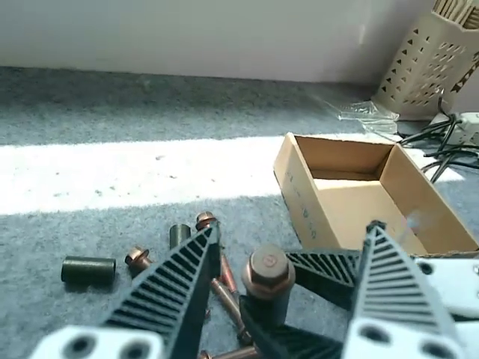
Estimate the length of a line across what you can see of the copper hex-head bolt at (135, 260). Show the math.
Real size ≈ 1.8 cm
Edge pixels: (128, 266), (148, 252)
Apparent size = √((148 - 128)² + (266 - 252)²) = 24 px
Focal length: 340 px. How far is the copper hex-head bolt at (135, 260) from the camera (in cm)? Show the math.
Distance = focal length · real size / apparent size = 340 · 1.8 / 24 = 25.5 cm
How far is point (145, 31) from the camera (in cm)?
43.4
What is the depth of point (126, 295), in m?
0.09
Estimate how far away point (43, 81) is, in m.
0.40
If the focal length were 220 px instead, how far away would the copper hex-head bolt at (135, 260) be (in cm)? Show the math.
Distance = focal length · real size / apparent size = 220 · 1.8 / 24 = 16.5 cm
